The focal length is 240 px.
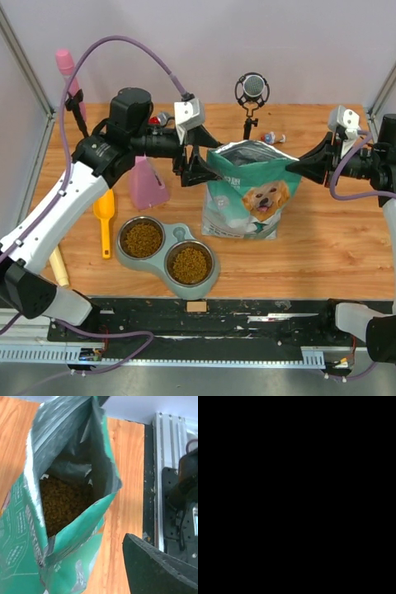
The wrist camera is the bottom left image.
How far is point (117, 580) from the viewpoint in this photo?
494 mm

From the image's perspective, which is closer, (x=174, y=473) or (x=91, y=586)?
(x=91, y=586)

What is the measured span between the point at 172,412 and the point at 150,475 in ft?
0.811

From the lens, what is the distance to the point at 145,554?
0.376ft

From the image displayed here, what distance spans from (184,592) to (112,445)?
0.623 m

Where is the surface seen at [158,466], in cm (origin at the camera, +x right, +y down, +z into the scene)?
(15.2, -7.3, 67.9)

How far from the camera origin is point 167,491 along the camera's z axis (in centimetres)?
62.9

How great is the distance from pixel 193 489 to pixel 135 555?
0.420 meters

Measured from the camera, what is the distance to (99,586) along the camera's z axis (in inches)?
18.81

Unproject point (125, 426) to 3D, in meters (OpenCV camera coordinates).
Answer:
(0.072, -0.195, 0.731)

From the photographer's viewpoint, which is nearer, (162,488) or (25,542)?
(25,542)

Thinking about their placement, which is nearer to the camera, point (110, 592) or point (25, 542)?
point (25, 542)

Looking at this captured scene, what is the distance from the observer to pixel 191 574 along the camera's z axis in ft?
0.299

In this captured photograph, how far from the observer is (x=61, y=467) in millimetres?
332

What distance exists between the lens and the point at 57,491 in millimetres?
353

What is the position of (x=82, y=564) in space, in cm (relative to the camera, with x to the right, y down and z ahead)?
(-1.8, 7.6, 26.0)

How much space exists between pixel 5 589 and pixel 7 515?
9.0 centimetres

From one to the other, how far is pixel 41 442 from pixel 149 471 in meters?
0.545

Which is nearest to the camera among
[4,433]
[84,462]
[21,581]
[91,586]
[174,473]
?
[21,581]

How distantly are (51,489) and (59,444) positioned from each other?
0.486 feet

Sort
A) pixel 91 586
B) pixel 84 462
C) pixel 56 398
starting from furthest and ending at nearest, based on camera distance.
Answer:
pixel 91 586, pixel 84 462, pixel 56 398

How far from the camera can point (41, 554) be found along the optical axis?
4.85 inches

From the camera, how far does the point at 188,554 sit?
0.558m
